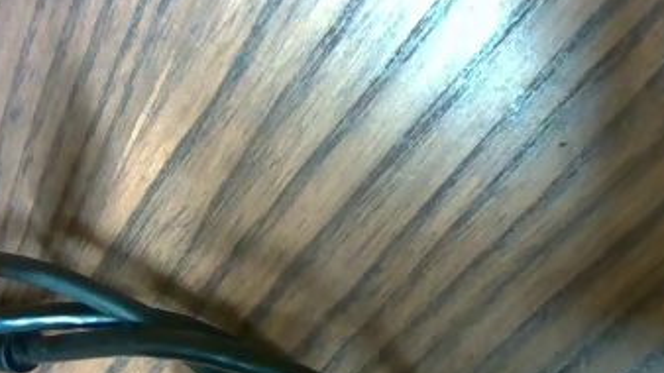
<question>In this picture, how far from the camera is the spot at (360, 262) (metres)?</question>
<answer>Looks like 0.099 metres.</answer>
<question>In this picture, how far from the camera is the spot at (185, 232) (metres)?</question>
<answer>Looks like 0.110 metres.</answer>
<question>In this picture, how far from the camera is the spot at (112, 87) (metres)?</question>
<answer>Looks like 0.107 metres.</answer>
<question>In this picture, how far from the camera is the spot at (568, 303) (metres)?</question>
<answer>Looks like 0.087 metres.</answer>
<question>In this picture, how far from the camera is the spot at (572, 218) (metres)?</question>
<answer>Looks like 0.084 metres.</answer>
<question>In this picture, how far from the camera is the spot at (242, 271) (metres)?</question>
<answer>Looks like 0.108 metres.</answer>
